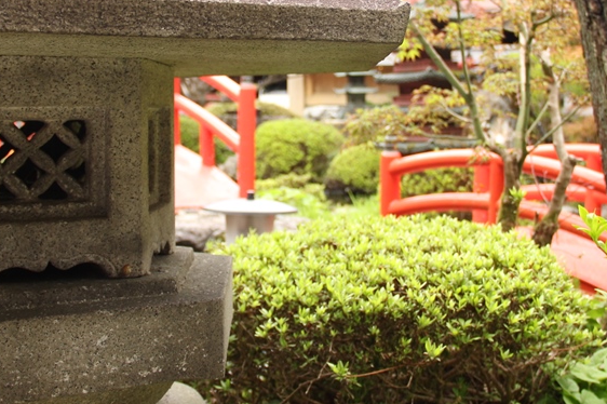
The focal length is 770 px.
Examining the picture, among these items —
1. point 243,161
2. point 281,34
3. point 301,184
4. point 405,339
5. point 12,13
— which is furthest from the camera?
point 301,184

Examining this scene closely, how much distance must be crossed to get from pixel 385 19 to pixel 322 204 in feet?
30.3

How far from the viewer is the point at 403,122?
523cm

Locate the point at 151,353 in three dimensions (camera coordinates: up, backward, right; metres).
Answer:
(-0.35, -1.77, -0.35)

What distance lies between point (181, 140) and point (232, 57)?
1269 centimetres

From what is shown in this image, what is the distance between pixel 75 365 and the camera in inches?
67.1

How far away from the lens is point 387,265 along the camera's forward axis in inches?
118

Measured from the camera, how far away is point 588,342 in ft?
10.5

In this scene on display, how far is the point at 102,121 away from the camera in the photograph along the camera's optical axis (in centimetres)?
180

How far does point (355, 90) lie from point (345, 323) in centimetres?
1310

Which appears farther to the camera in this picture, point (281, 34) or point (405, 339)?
point (405, 339)

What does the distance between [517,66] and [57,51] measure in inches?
175

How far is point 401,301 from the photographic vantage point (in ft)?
9.04

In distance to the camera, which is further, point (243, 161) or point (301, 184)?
point (301, 184)

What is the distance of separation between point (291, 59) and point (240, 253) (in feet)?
5.06

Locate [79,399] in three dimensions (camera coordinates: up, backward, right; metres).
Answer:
(-0.48, -1.88, -0.55)

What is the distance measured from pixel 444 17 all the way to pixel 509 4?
0.46 metres

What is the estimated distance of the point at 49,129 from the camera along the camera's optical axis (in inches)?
69.1

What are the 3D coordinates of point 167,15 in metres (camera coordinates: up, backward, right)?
(0.33, -1.32, -0.24)

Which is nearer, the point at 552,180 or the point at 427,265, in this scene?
the point at 427,265

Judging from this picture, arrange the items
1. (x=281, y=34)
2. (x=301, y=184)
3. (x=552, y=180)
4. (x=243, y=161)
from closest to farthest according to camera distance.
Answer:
(x=281, y=34)
(x=552, y=180)
(x=243, y=161)
(x=301, y=184)

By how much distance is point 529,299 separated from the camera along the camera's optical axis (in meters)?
2.96

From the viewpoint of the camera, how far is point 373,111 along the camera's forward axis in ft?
18.1
